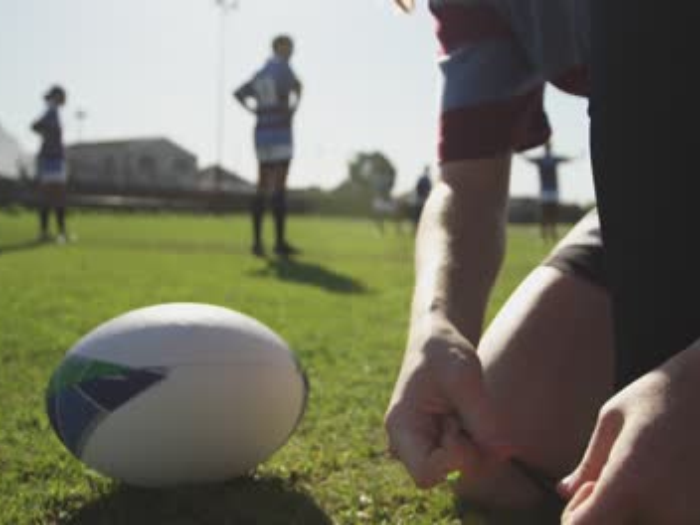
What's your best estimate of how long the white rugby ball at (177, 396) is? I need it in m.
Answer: 0.27 m, roughly.
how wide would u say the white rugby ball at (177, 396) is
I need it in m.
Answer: 0.19 m, roughly.
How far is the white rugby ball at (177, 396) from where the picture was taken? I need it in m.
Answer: 1.22 m.
